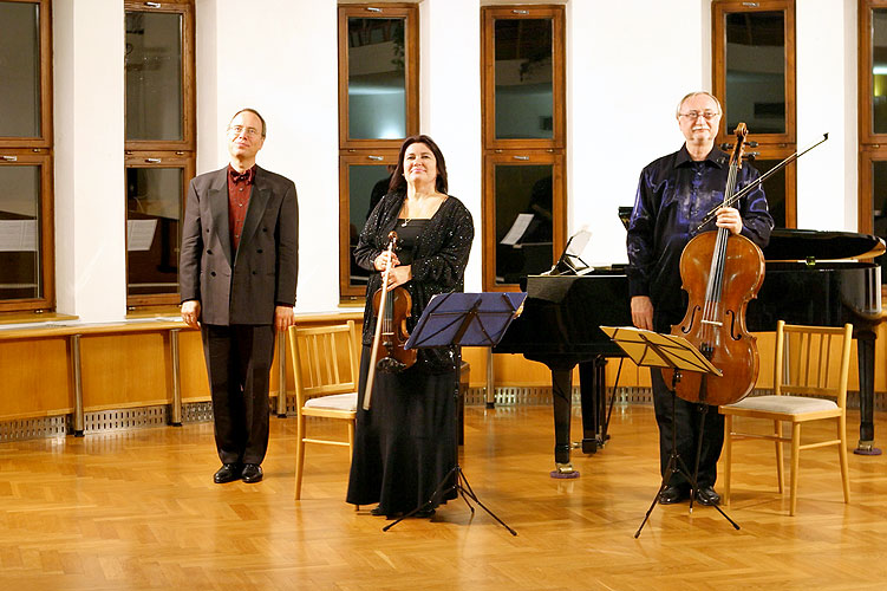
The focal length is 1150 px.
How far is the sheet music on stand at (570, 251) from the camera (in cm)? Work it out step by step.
Opposite edges: (587, 227), (552, 275)
Actual size ~ 30.0 cm
Size in the image = sqrt((587 - 552)**2 + (275 - 227)**2) = 59 px
Depth = focal length * actual size / size in the image = 1150 * 30.0 / 59 = 584.7 cm
